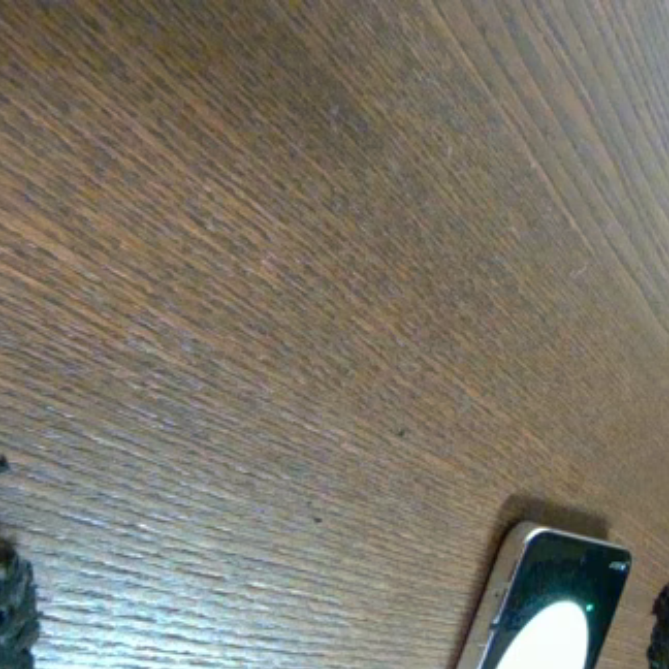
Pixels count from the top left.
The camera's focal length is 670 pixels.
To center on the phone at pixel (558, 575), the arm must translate right.
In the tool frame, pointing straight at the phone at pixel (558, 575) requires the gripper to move down.
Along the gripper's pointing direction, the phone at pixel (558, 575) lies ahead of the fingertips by 7.8 centimeters.
